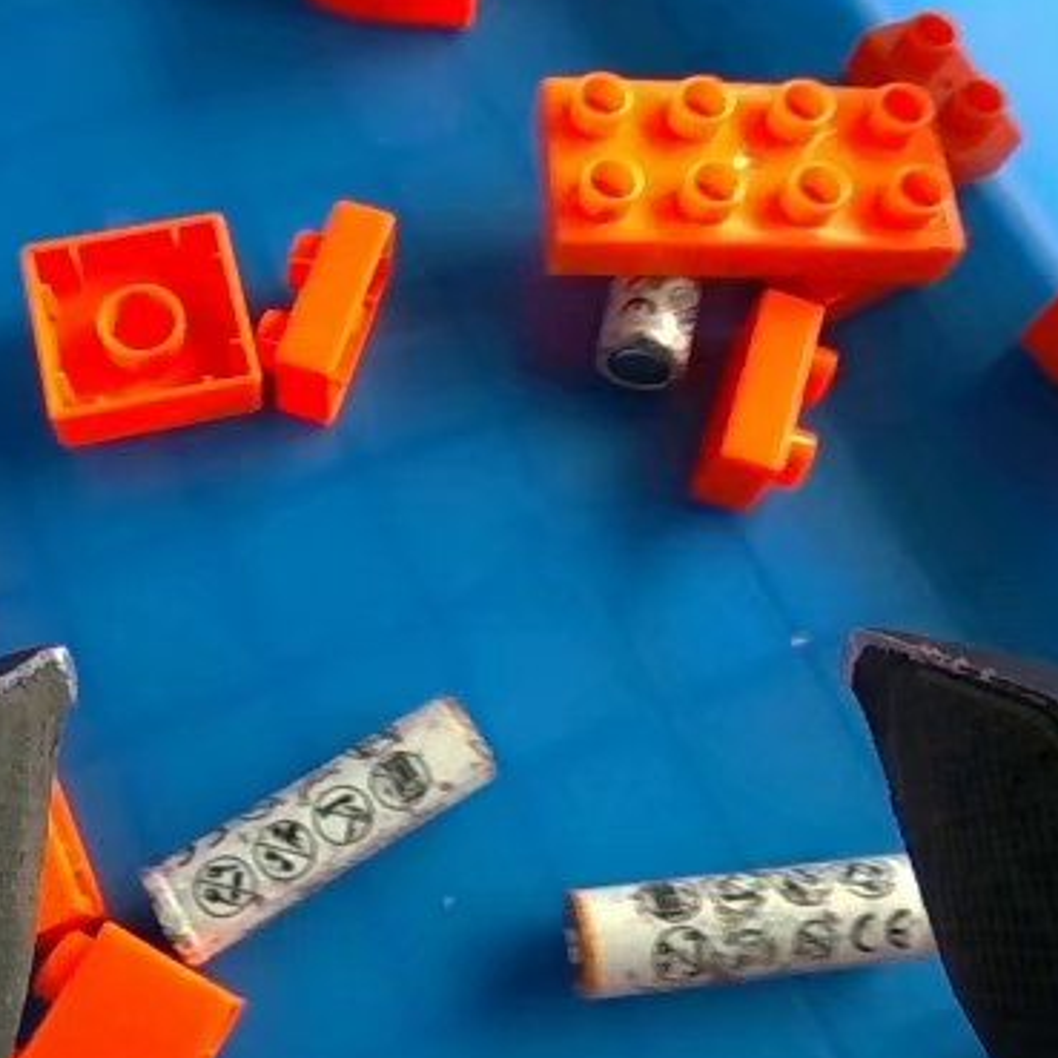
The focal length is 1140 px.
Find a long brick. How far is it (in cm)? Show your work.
Location: (752, 182)
Edge pixels: (547, 172), (951, 184)
Apparent span = √((951 - 547)² + (184 - 172)²) = 404 px
Actual span ≈ 5.9 cm
Distance = focal length × actual span / apparent span = 1140 × 5.9 / 404 = 16.6 cm
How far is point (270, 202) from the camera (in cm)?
18.9
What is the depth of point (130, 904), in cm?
14.9
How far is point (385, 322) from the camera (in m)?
0.18
